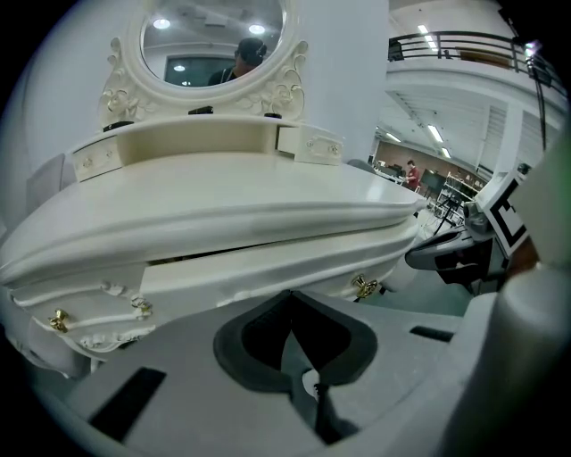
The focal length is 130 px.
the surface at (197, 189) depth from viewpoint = 4 inches
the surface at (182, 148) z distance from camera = 11 inches
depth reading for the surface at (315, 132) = 10 inches
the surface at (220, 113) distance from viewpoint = 12 inches
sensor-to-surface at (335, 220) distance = 4 inches
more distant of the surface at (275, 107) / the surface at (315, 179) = the surface at (275, 107)
